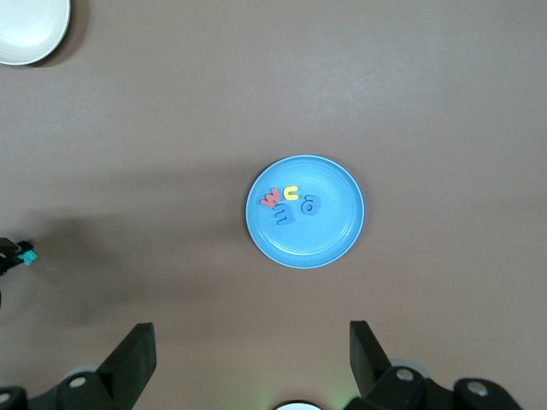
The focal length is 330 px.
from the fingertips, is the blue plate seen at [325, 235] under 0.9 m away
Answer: yes
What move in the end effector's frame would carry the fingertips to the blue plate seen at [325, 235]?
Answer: right 0.101 m; down 0.039 m; forward 0.412 m
